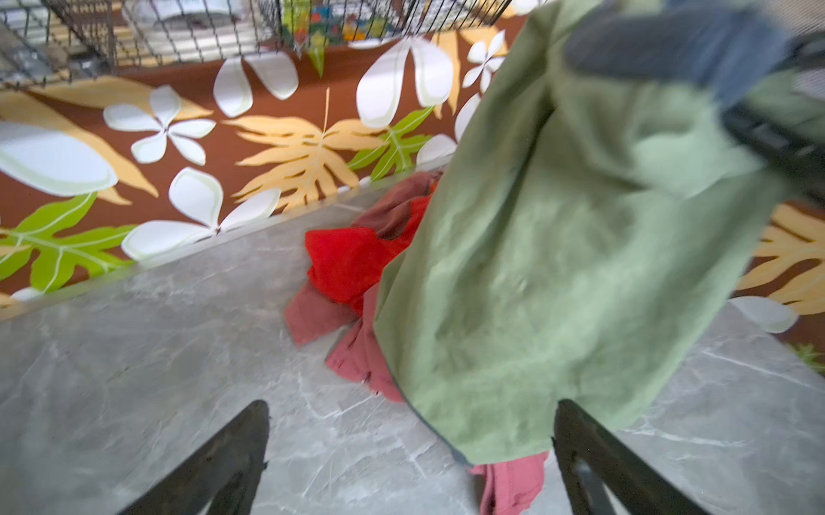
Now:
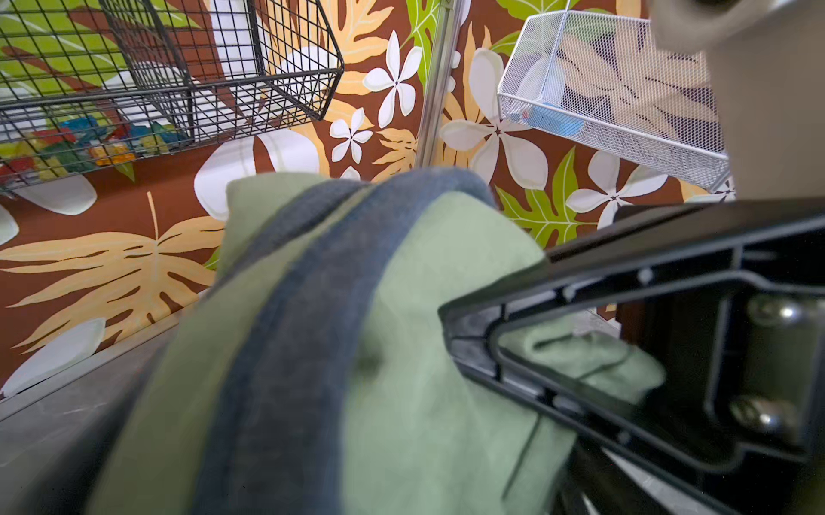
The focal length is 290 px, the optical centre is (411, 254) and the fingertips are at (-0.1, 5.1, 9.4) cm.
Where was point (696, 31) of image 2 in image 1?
out of view
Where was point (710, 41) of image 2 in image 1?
out of view
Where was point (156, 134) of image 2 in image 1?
[381, 19]
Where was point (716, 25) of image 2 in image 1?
out of view
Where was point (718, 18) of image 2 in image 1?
out of view
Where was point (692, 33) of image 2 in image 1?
out of view
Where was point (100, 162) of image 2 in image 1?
[345, 37]
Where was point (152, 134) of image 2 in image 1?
[379, 19]
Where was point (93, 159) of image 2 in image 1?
[341, 34]
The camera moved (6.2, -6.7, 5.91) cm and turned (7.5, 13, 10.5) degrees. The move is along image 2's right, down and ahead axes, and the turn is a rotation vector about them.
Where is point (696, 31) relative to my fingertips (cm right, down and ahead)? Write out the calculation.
Same point in image 1: out of view, so can't triangulate
Estimated depth ≈ 8.1 cm
Right of the camera ≈ 8.0 cm
Down from the camera ≈ -5.8 cm
From the fingertips = (right, down, depth) − fingertips = (8.0, -5.8, 8.1) − (-0.1, 5.1, 9.4) = (8.1, -10.9, -1.3) cm
Between the fingers? no
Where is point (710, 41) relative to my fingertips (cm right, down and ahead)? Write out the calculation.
Same point in image 1: out of view, so can't triangulate
Estimated depth ≈ 8.0 cm
Right of the camera ≈ 8.4 cm
Down from the camera ≈ -5.5 cm
From the fingertips = (right, down, depth) − fingertips = (8.4, -5.5, 8.0) − (-0.1, 5.1, 9.4) = (8.5, -10.6, -1.4) cm
Between the fingers? no
